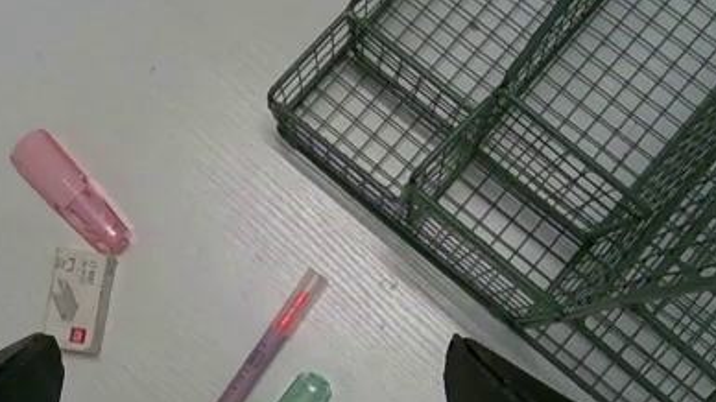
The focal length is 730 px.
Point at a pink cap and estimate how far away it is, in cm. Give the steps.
Pixel: (43, 161)
Opposite edges: (21, 138), (121, 249)
Apparent size = √((121 - 21)² + (249 - 138)²) = 149 px
Actual size ≈ 8.8 cm
Depth = focal length × actual size / apparent size = 730 × 8.8 / 149 = 43.1 cm
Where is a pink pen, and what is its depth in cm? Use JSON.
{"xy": [312, 284], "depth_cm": 39.7}
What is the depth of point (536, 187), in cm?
39.7
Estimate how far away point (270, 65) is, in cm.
42.0
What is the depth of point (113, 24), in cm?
43.1
